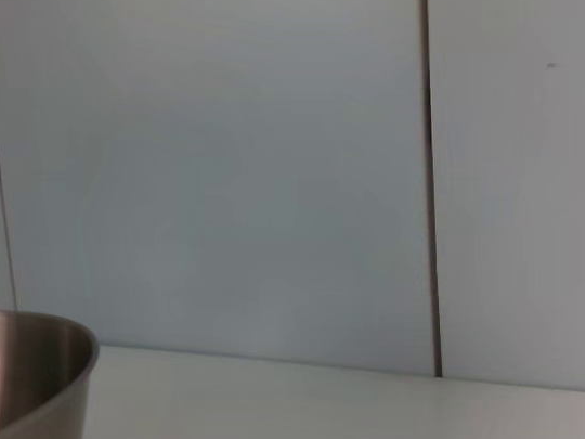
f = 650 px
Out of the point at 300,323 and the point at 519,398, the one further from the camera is the point at 300,323.
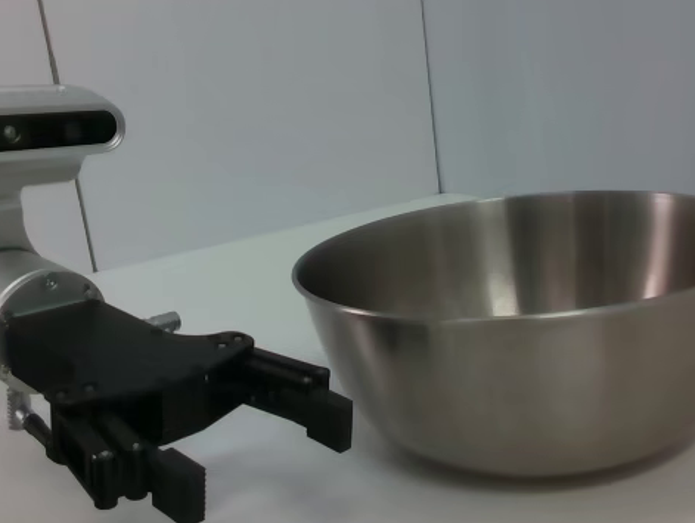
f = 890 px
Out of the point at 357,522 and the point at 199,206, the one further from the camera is the point at 199,206.
